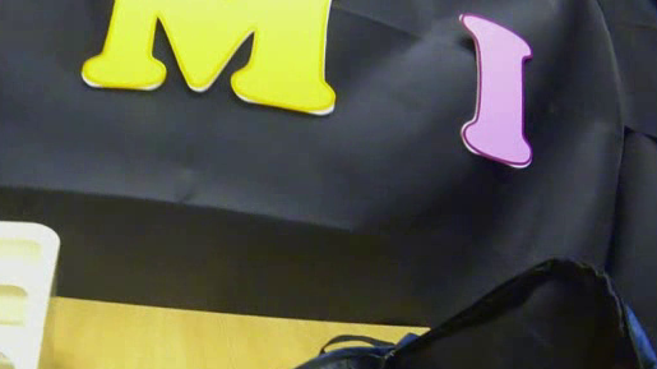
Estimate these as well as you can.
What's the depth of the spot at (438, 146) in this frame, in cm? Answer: Roughly 63.0 centimeters.
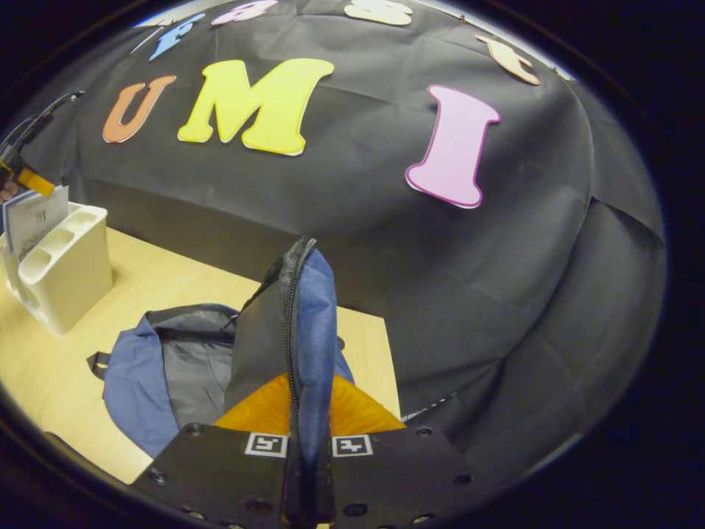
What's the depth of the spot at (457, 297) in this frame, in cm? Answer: Roughly 52.3 centimeters.
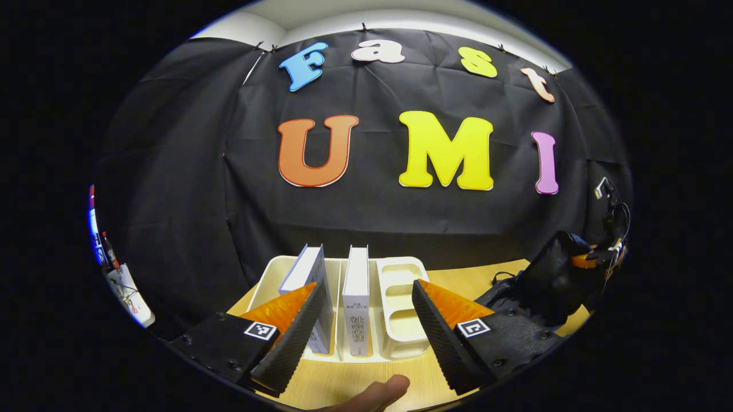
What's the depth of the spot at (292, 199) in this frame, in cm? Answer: Roughly 60.2 centimeters.
